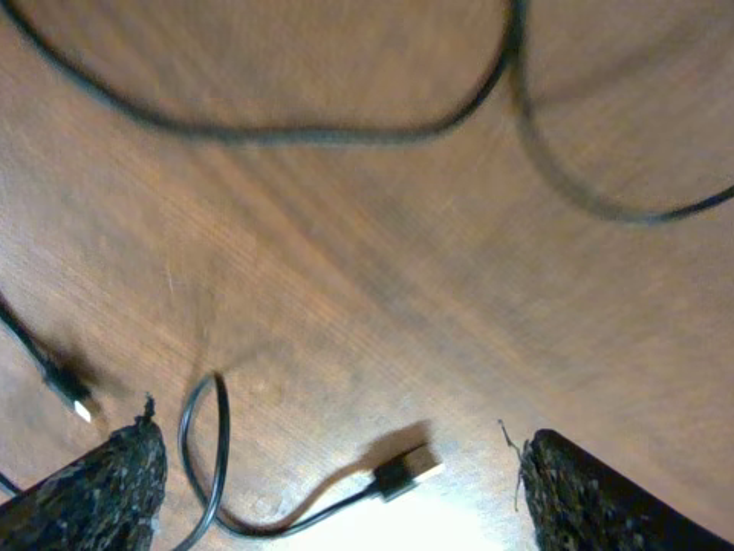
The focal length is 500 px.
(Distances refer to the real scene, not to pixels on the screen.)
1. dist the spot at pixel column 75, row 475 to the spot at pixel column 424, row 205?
About 6.1 inches.
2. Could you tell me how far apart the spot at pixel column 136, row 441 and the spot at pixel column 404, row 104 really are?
About 6.0 inches.
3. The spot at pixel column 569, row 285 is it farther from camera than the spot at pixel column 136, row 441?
Yes.
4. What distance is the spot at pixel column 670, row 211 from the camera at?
About 8.5 inches.
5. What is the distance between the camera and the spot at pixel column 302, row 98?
About 7.2 inches.
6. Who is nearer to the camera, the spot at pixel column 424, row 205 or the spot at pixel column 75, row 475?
The spot at pixel column 75, row 475.
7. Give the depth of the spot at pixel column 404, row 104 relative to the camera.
About 7.5 inches.
